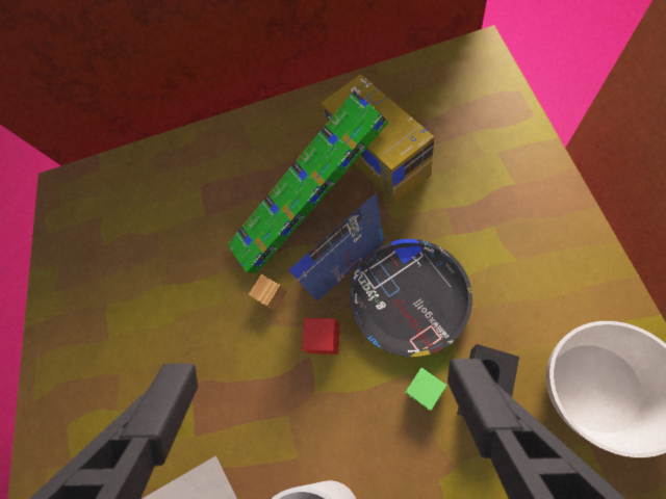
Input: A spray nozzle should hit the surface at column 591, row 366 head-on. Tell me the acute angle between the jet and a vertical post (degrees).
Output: About 0 degrees.
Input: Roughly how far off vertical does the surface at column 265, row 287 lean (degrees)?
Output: About 90 degrees.
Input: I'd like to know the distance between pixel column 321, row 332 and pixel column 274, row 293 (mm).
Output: About 74 millimeters.
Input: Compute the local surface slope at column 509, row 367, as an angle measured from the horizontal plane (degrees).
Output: About 0 degrees.
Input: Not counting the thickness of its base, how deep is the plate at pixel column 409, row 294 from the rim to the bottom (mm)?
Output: About 14 millimeters.
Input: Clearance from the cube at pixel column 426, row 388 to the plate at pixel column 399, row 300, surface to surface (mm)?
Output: About 12 millimeters.
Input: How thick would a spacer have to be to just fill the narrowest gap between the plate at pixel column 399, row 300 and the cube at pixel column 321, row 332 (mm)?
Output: About 18 millimeters.
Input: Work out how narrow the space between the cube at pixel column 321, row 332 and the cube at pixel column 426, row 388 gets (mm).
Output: About 82 millimeters.
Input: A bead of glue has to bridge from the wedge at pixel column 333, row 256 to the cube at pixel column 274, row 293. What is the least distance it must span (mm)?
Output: About 20 millimeters.
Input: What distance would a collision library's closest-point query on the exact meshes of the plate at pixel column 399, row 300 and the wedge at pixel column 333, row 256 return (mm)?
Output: About 6 millimeters.
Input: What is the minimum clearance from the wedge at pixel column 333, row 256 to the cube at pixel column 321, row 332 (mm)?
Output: About 27 millimeters.
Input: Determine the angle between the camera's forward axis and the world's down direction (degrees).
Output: About 24 degrees.
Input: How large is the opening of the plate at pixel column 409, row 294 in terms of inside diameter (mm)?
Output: About 123 millimeters.
